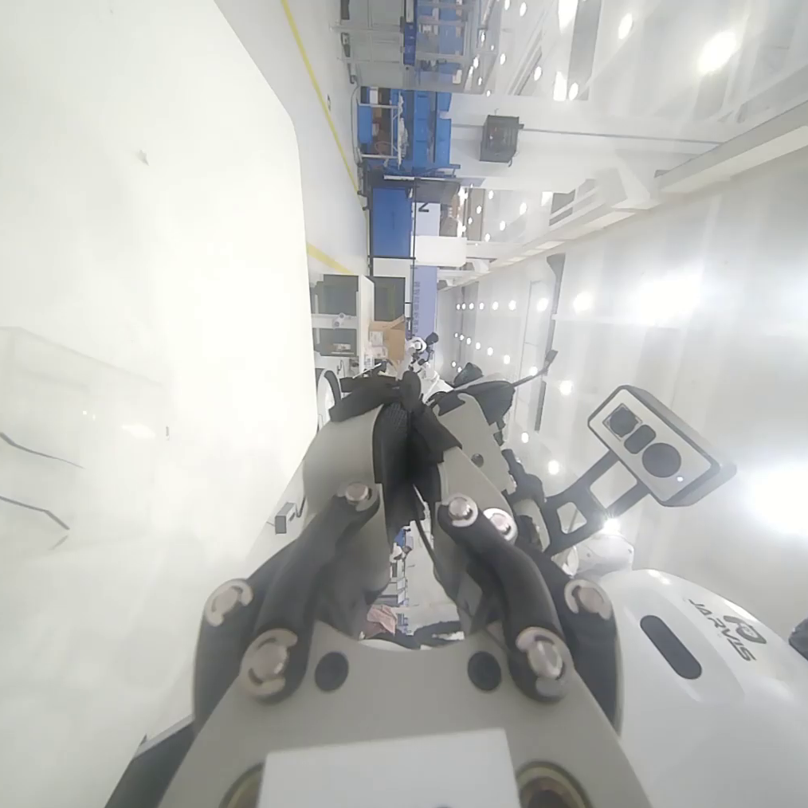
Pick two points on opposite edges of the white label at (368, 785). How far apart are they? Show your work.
Actual size ≈ 3.5 cm
Endpoints: (262, 785), (515, 785)
Size in the image = 515 − 262 = 253 px
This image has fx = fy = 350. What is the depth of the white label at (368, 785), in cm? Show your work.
Depth = focal length × actual size / size in the image = 350 × 3.5 / 253 = 4.8 cm
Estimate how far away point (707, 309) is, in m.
4.022
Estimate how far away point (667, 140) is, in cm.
424.4
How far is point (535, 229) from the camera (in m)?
6.167
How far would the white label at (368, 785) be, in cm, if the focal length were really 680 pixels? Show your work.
Depth = focal length × actual size / size in the image = 680 × 3.5 / 253 = 9.4 cm
